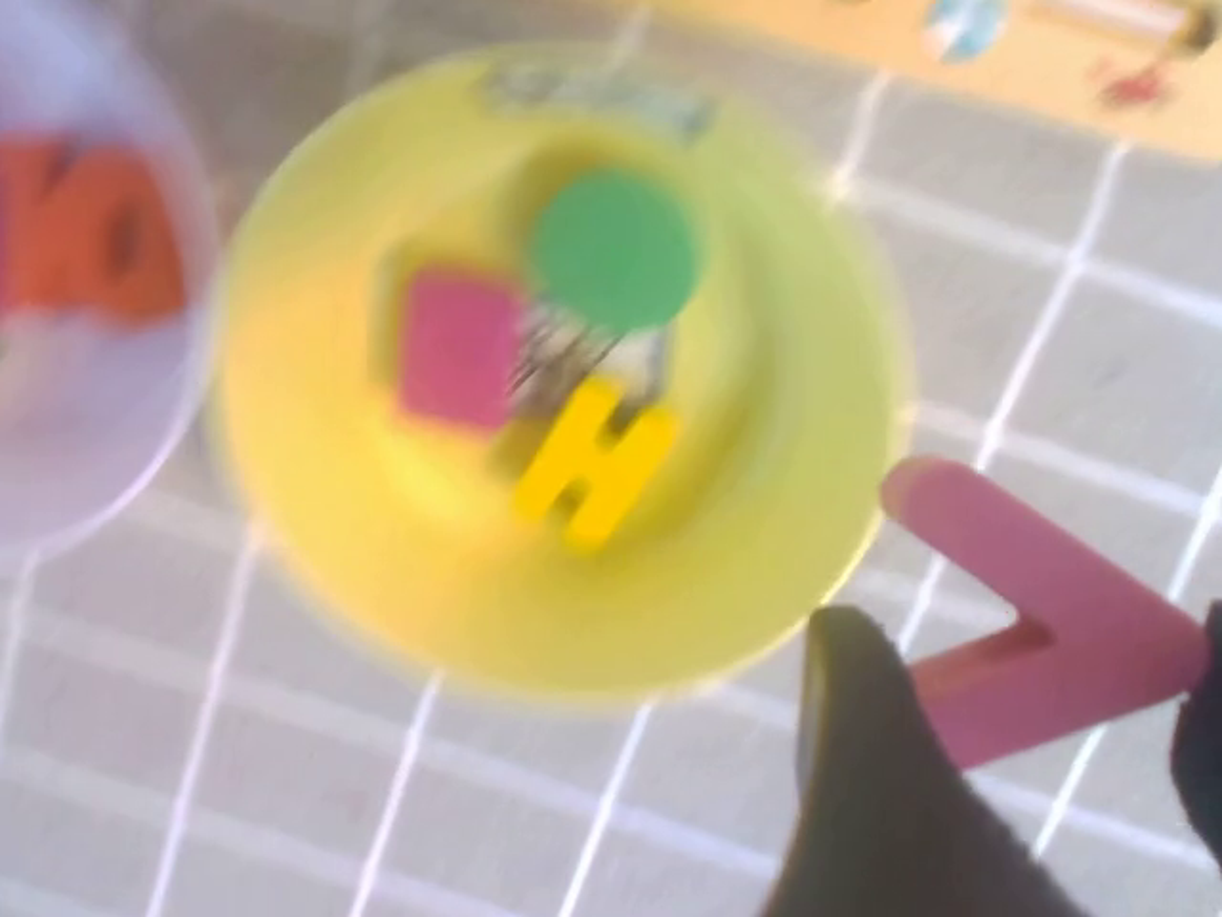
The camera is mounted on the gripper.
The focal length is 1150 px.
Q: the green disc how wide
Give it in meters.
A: Approximately 0.033 m.
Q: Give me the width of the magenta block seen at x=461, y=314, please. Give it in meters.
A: Approximately 0.024 m.
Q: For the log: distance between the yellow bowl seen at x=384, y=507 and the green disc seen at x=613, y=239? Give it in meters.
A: Approximately 0.074 m.
